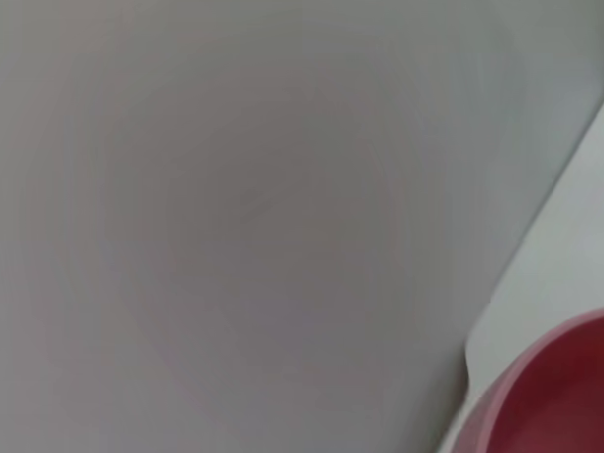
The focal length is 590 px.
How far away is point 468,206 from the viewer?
47.8 centimetres

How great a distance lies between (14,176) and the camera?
9.56 inches

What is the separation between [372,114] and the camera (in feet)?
1.28

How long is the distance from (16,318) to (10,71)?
0.10 m

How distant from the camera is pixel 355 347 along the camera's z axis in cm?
39.2

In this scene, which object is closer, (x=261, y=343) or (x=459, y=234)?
(x=261, y=343)

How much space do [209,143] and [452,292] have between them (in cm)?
24.9

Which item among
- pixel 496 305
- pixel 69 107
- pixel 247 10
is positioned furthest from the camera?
pixel 496 305

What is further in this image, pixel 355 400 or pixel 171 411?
pixel 355 400

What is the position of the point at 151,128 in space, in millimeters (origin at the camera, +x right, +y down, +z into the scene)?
(-71, -46, 281)

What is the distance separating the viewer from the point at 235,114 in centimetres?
31.4

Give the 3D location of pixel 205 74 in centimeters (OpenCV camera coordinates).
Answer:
(-4.8, -7.6, 29.8)

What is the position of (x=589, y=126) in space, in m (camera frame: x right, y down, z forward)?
(0.297, -0.103, 0.626)

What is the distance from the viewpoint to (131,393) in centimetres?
28.2

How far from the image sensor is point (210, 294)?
12.23 inches

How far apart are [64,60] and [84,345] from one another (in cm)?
12.4

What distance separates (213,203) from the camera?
30.9cm

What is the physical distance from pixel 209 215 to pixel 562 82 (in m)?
0.42

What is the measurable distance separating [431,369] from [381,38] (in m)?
0.24

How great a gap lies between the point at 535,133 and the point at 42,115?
44.2 centimetres

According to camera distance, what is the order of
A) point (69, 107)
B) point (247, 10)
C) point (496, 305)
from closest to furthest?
point (69, 107), point (247, 10), point (496, 305)

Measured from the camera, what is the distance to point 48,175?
25.0 centimetres

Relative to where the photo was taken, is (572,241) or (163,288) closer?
(163,288)
